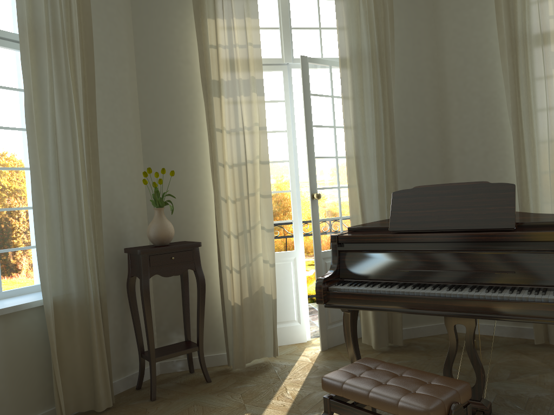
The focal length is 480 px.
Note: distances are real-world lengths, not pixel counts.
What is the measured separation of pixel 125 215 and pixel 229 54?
158cm

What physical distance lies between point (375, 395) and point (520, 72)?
129 inches

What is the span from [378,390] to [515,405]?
1.53 meters

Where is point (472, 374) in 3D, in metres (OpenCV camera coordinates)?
(1.46, 1.25, 3.59)

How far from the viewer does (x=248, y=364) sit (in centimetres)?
416

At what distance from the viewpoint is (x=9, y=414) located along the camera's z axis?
9.98ft

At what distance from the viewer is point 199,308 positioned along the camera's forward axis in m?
3.77

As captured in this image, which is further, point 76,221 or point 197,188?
point 197,188

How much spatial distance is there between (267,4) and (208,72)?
110 cm

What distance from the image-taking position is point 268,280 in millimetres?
4127

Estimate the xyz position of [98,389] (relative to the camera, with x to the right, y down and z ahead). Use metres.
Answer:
(-1.24, 1.27, 3.34)

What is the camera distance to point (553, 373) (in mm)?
3512

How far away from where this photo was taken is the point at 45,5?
127 inches

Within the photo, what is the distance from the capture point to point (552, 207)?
156 inches

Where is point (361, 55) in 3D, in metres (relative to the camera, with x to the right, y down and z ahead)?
(0.75, -1.34, 4.23)

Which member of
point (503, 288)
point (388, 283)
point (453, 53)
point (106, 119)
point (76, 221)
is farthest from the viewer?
point (453, 53)

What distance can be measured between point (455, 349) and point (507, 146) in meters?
2.18

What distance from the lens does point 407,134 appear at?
455cm

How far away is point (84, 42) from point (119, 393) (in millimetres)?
2639

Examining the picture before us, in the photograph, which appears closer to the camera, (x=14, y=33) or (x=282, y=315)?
(x=14, y=33)

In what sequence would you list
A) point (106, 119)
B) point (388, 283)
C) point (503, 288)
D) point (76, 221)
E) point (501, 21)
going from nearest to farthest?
point (503, 288)
point (388, 283)
point (76, 221)
point (106, 119)
point (501, 21)

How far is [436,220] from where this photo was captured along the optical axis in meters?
2.86

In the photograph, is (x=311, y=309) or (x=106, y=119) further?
(x=311, y=309)
